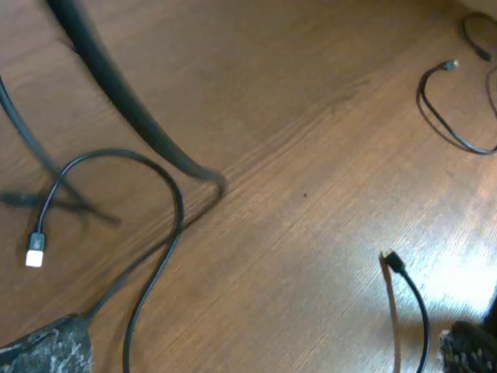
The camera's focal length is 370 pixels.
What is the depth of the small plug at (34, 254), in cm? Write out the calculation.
Actual size ~ 3.2 cm
Edge pixels: (33, 267), (38, 233)
Apparent size = sqrt((38 - 33)**2 + (267 - 233)**2) = 34 px
Distance = focal length * actual size / apparent size = 370 * 3.2 / 34 = 34.8 cm
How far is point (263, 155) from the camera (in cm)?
45.9
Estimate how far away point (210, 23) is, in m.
0.549
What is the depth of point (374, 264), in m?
0.425
